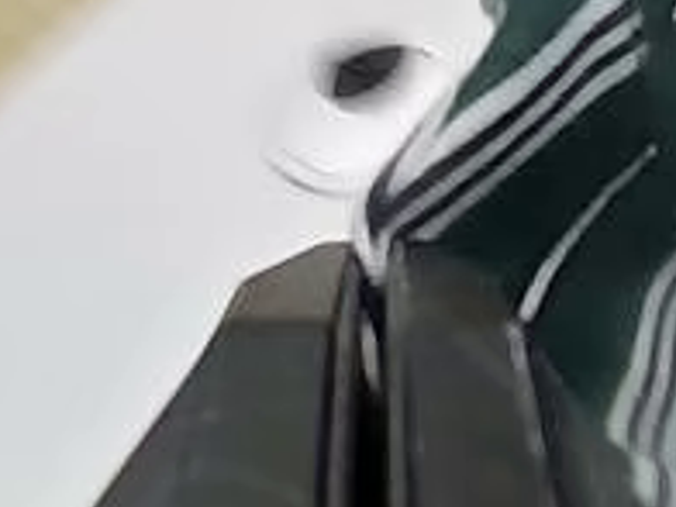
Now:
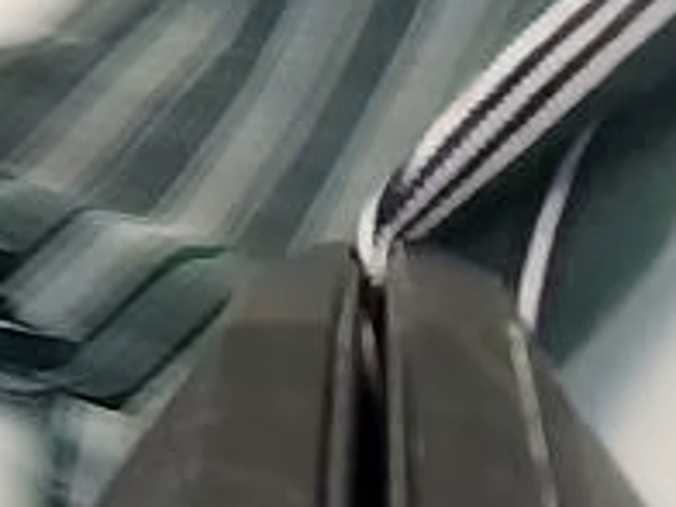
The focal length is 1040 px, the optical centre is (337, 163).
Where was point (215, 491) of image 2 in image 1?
on the gripper
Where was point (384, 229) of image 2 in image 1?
on the gripper
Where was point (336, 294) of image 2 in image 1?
on the gripper
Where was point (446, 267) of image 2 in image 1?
on the gripper
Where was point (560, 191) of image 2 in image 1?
on the gripper
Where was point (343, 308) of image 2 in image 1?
on the gripper
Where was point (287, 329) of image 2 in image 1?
on the gripper
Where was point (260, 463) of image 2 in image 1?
on the gripper
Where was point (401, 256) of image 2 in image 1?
on the gripper
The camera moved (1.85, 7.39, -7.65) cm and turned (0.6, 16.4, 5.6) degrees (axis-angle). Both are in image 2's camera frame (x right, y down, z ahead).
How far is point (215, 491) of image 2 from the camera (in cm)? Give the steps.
In image 1: it moves with the camera, so can't triangulate
Depth ~ 6.5 cm
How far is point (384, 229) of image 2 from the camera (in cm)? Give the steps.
In image 1: it moves with the camera, so can't triangulate
Depth ~ 10.1 cm
